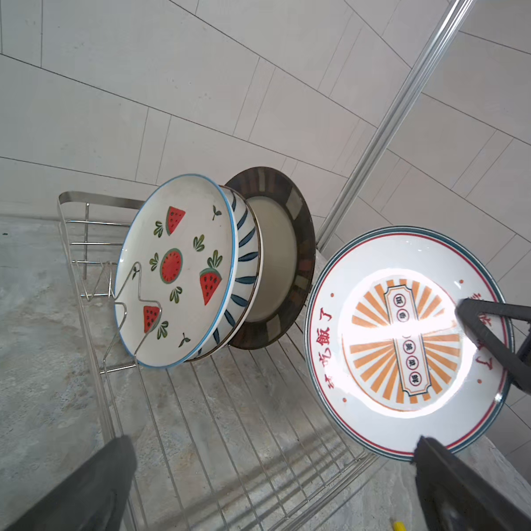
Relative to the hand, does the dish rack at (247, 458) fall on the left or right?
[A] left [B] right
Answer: A
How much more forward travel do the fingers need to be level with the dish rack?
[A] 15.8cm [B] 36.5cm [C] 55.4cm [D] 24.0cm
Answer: A
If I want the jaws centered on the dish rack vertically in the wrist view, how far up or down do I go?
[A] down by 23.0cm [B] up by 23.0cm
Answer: A
